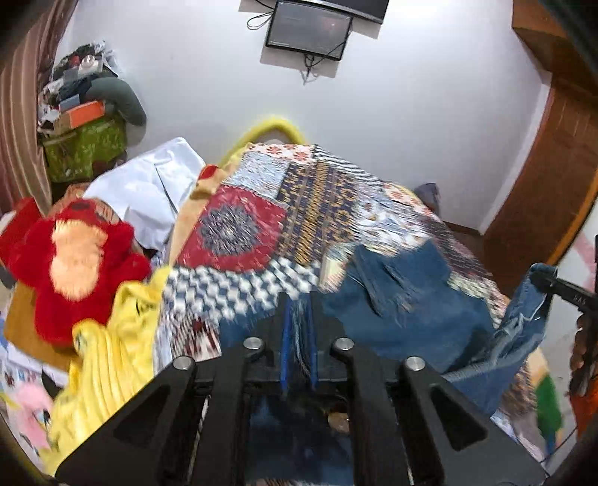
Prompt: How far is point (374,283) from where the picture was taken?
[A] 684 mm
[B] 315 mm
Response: B

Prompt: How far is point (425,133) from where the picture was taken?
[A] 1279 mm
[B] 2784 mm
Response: A

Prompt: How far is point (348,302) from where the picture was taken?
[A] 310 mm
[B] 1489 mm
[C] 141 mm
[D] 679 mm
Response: A

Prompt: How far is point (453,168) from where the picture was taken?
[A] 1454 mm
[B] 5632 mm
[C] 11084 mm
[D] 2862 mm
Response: A

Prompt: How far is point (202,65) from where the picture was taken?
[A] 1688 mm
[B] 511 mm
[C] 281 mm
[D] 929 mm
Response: D

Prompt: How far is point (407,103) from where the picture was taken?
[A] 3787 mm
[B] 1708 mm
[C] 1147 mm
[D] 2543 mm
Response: C

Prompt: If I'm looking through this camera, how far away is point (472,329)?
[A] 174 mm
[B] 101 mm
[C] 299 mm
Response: C

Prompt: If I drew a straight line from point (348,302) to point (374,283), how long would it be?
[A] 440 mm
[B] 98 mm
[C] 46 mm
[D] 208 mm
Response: C

